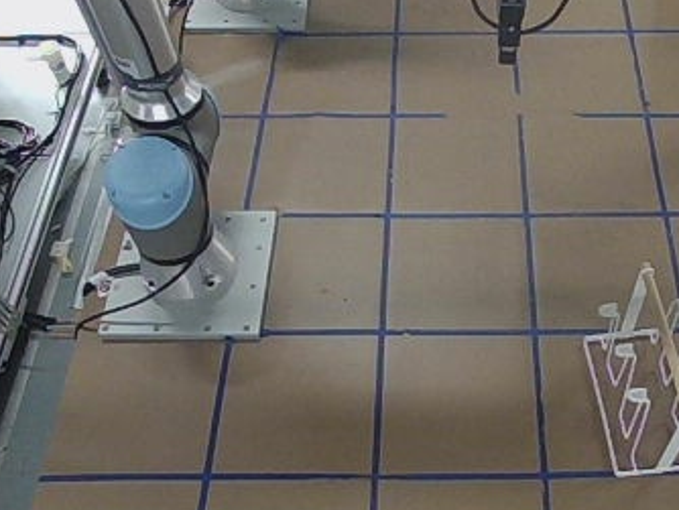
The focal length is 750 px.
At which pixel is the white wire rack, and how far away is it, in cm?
(653, 403), 111.0 cm
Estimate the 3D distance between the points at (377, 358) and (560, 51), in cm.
78.6
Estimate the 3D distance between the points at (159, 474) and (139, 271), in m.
0.342
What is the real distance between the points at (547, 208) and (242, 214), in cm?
52.5
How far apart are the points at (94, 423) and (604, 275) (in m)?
0.818
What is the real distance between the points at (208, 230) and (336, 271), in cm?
21.2
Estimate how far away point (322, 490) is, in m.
1.051
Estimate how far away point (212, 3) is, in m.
1.561
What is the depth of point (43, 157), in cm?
228.2
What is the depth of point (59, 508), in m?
1.039
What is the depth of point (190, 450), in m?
1.086
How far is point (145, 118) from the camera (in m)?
1.064
